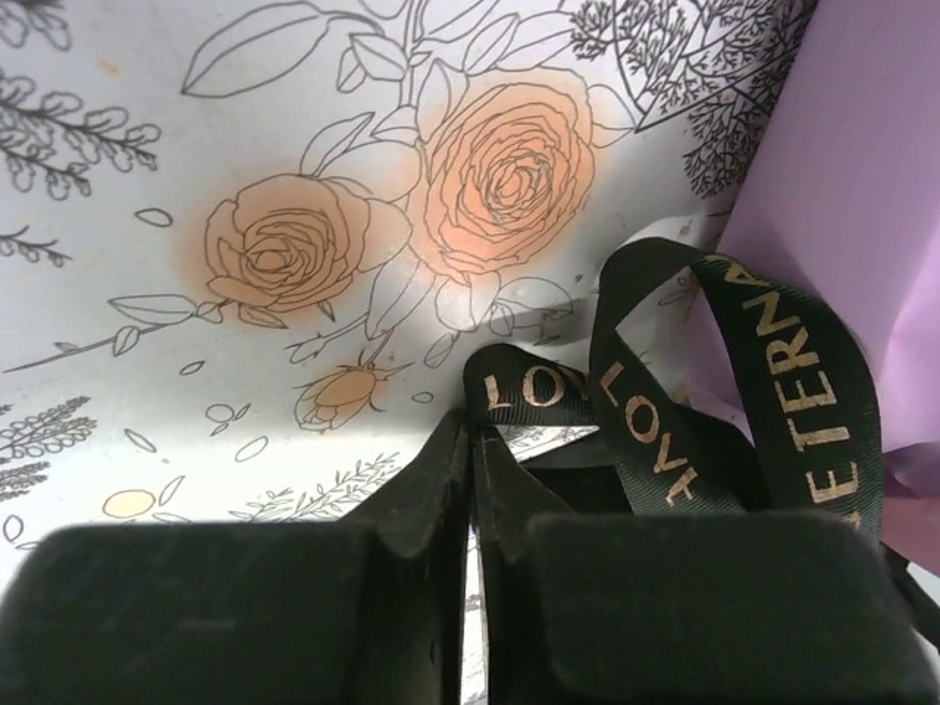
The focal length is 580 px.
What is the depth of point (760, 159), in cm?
12.8
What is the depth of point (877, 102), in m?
0.10
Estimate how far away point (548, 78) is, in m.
0.10
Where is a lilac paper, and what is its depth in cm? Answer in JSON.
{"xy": [837, 212], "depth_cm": 11.1}
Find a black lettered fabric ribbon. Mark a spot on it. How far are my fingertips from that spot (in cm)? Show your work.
Where the fingertips would meet: at (469, 426), depth ≈ 14.9 cm
Black lettered fabric ribbon: at (680, 458), depth ≈ 13.1 cm
Forward = object depth − fingertip depth = 13.1 − 14.9 = -1.8 cm
Right of the fingertips ≈ 4.8 cm
Down from the fingertips ≈ 0.5 cm
Total distance = √(forward² + right² + down²) = √((-1.8)² + 4.8² + 0.5²) = 5.2 cm
